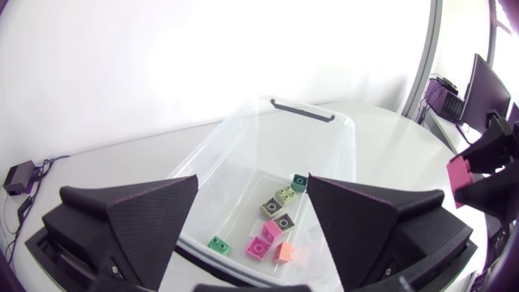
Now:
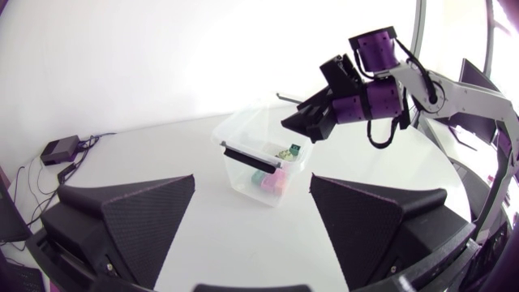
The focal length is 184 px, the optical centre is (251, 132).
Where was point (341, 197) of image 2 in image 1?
on the gripper
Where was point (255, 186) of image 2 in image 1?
[241, 252]
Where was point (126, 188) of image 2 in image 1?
on the gripper
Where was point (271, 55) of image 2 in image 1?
[259, 41]
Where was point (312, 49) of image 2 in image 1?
[314, 34]
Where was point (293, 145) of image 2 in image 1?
[296, 177]
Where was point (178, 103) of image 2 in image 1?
[133, 115]
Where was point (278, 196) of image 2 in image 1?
[278, 267]
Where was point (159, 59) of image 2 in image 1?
[102, 57]
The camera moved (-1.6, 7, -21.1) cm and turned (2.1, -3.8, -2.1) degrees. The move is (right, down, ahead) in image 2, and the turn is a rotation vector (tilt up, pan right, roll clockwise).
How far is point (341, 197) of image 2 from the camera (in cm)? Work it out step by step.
Same point in image 1: it moves with the camera, so can't triangulate
Depth: about 7.0 cm
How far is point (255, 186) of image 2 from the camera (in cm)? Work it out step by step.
Same point in image 1: (241, 252)
Lens distortion: too large to triangulate
Depth: about 46.8 cm
